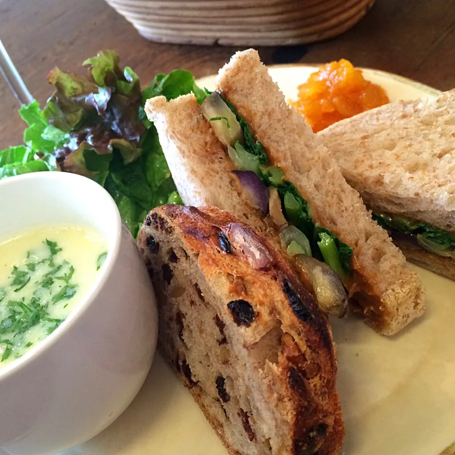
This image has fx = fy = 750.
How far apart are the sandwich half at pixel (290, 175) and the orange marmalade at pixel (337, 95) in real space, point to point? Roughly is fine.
7 cm
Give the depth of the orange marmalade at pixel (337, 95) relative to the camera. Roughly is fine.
31 cm
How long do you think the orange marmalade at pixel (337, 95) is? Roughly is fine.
4 cm
